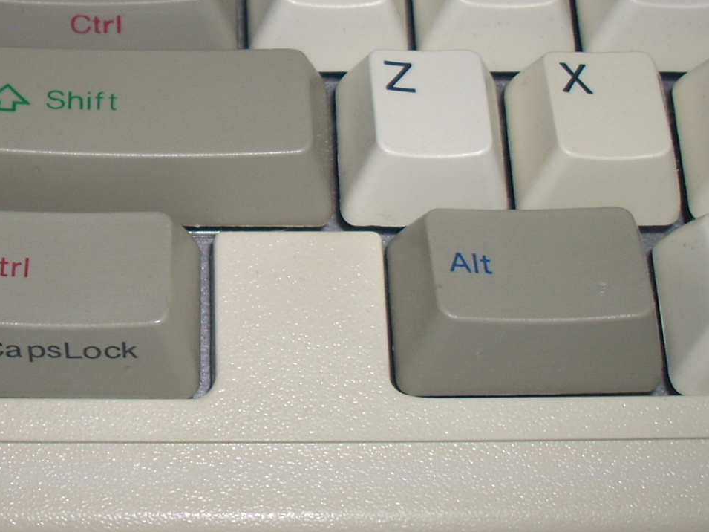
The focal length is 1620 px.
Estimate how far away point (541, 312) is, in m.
0.163
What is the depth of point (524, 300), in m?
0.163
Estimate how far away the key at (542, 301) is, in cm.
16.8
